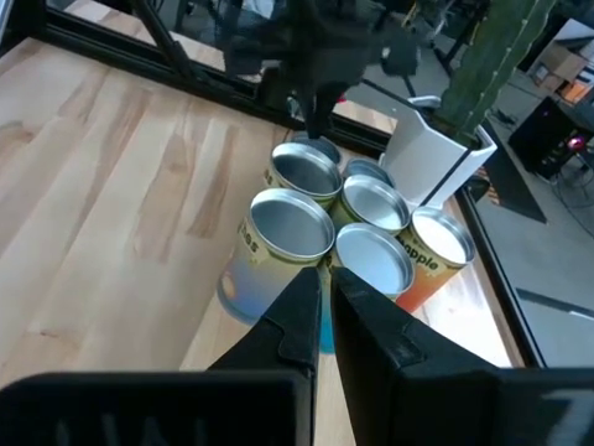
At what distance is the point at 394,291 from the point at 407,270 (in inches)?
1.03

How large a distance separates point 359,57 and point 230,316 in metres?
0.257

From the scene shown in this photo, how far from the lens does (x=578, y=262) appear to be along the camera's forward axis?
252.4cm

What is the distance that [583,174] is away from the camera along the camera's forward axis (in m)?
3.447

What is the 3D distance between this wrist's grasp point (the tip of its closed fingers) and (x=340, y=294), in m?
0.019

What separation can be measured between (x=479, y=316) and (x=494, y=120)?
12.120 ft

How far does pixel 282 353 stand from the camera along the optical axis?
0.063 metres

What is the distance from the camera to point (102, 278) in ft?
1.166

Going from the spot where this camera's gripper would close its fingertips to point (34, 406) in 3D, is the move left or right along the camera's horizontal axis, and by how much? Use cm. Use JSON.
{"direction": "left", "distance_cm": 3.2}

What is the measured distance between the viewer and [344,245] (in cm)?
30.3

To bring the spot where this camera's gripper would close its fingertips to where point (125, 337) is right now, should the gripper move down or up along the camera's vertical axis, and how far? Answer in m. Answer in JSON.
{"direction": "down", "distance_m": 0.076}

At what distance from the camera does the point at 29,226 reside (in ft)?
1.190

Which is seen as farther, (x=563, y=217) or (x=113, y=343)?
(x=563, y=217)

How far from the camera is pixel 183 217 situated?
1.446ft

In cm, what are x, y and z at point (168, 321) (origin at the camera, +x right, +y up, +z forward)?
(-11.2, -8.6, 35.2)

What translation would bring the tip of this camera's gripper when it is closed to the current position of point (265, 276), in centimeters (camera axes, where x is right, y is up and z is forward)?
(-3.3, -2.1, 18.9)

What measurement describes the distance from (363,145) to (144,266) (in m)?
0.436

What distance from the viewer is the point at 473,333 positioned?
488 millimetres

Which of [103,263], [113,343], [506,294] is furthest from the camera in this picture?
[506,294]

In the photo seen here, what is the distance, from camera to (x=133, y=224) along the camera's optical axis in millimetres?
407

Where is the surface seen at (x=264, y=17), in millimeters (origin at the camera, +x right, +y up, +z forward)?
(-29, 181, 354)

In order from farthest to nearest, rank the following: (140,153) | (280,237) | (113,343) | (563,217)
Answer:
(563,217) > (140,153) > (113,343) > (280,237)

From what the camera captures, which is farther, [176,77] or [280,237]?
[176,77]

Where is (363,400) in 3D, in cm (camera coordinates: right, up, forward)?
(1.2, -3.3, 7.6)

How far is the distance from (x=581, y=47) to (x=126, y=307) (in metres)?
5.150

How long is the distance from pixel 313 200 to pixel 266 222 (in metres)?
0.055
